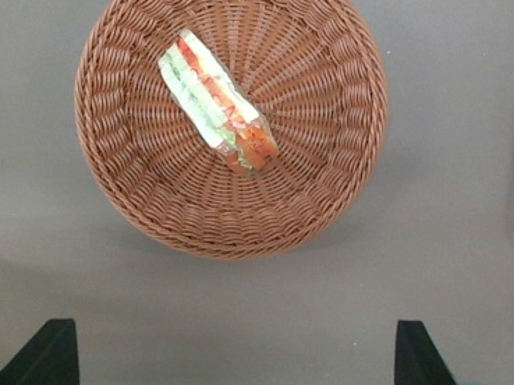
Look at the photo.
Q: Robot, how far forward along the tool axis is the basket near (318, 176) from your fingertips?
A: 39.5 cm
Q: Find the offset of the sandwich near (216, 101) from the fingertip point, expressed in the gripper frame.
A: Left by 4.0 cm, then up by 4.9 cm, then forward by 29.9 cm
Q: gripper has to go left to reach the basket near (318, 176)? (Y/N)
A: N
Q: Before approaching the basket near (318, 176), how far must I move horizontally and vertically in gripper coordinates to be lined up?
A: Right by 5.3 cm, then down by 3.5 cm
